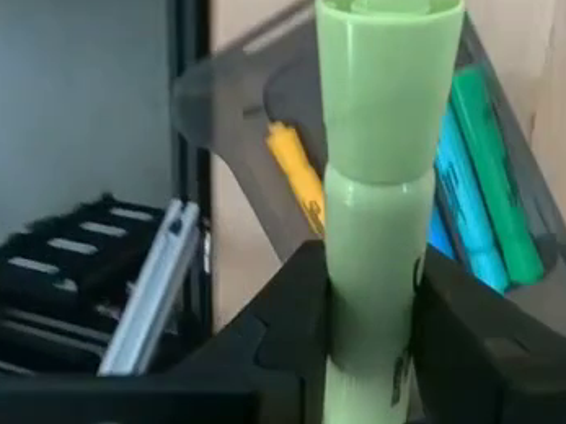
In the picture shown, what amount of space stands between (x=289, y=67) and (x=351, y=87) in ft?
0.83

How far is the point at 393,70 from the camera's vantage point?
0.210 feet

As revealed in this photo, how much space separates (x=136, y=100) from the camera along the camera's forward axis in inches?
48.91

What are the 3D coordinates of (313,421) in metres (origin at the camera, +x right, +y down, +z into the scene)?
(0.005, 0.029, 0.074)

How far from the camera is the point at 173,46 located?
331 millimetres

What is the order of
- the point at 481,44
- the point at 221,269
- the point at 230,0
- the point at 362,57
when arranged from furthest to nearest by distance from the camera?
the point at 221,269
the point at 230,0
the point at 481,44
the point at 362,57

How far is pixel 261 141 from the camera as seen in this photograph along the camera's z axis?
0.33m

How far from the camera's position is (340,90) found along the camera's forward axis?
69mm

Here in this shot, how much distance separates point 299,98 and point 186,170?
93 mm

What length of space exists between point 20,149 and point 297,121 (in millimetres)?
1314

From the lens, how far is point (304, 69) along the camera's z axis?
306mm

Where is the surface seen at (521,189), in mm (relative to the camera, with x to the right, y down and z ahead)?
(132, -12, 279)

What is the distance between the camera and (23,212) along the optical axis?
4.886ft

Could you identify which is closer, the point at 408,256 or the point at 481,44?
the point at 408,256

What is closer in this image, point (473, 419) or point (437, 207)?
point (473, 419)

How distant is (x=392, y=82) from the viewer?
6.5 cm

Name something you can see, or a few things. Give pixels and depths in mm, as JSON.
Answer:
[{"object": "tub", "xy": [553, 278], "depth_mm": 289}]

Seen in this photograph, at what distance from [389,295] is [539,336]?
0.03 meters
